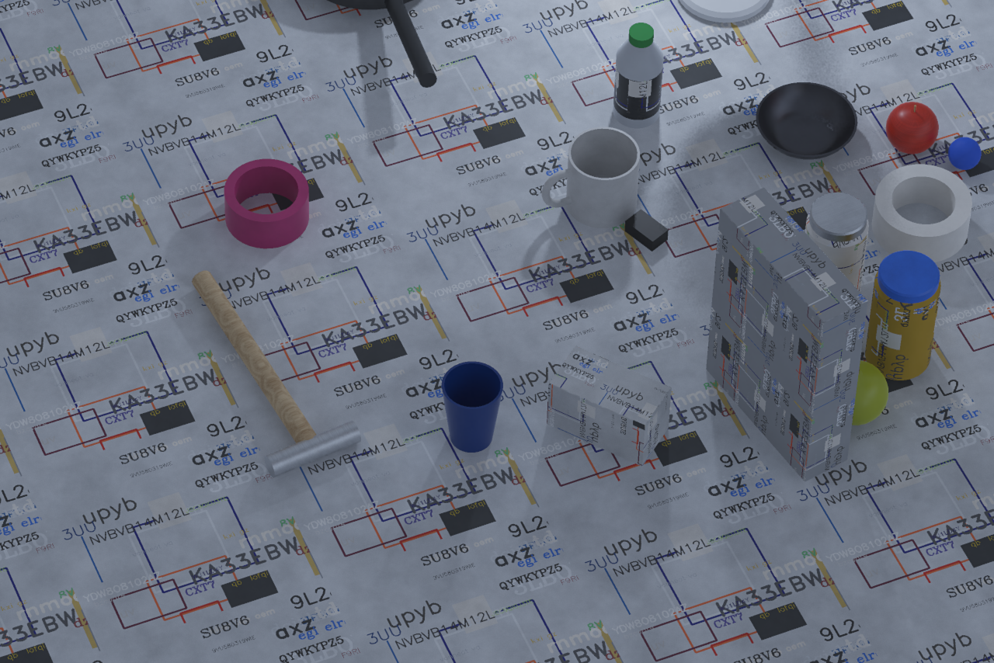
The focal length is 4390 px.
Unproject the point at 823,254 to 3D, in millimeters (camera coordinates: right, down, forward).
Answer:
(360, -85, 4832)

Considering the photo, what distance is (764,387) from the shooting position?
4972 mm

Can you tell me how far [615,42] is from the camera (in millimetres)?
5421

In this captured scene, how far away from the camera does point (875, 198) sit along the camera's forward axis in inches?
204.73

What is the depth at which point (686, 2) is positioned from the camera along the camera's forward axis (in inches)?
214.48

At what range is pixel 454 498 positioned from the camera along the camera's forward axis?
4.963m

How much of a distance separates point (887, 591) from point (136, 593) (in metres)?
0.836

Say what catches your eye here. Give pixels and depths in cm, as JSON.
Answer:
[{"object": "hammer", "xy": [273, 389], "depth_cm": 502.7}]

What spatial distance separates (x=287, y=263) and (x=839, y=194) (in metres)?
0.657

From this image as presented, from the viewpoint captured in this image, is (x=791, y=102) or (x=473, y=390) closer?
(x=473, y=390)

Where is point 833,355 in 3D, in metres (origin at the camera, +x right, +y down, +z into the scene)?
(0.370, 0.026, 4.828)

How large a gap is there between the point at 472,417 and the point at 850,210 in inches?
20.05

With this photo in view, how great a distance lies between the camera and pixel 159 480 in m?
4.971

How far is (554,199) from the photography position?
17.100 feet

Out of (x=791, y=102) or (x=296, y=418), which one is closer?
(x=296, y=418)

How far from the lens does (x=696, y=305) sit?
5152 millimetres

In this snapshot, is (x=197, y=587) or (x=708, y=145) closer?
(x=197, y=587)

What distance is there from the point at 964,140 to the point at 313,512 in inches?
37.06
